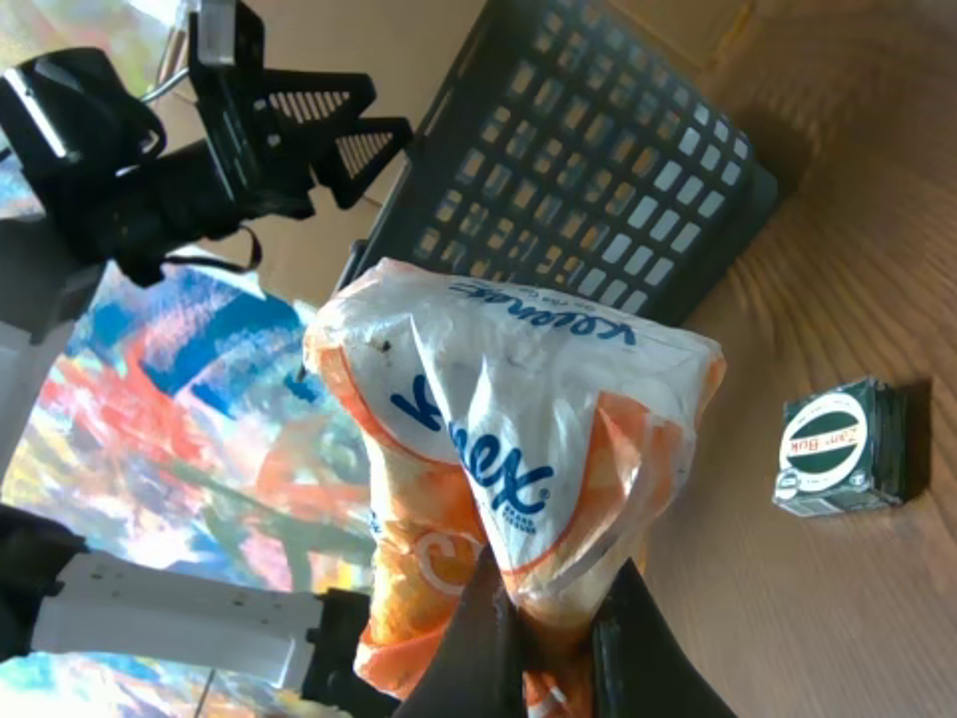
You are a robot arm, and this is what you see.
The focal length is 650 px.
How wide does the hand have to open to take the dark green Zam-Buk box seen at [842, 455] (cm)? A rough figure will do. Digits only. 6
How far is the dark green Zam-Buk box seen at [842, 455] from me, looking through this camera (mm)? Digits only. 323
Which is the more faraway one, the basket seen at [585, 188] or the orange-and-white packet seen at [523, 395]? basket
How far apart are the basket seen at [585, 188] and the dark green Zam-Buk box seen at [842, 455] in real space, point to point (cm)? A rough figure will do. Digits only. 28
